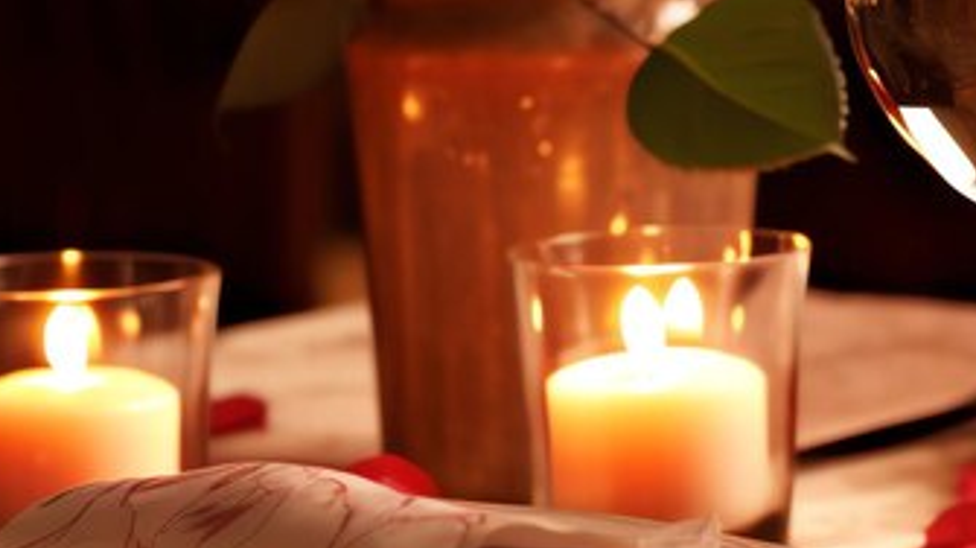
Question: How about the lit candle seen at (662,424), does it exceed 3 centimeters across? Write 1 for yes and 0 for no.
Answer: 1

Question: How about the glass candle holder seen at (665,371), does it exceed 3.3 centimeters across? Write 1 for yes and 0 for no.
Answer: 1

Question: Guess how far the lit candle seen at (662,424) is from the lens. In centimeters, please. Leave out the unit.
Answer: 108.5

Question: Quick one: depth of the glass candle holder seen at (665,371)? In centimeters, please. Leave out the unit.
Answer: 109.0

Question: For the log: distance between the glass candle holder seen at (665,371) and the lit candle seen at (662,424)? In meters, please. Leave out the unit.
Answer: 0.013

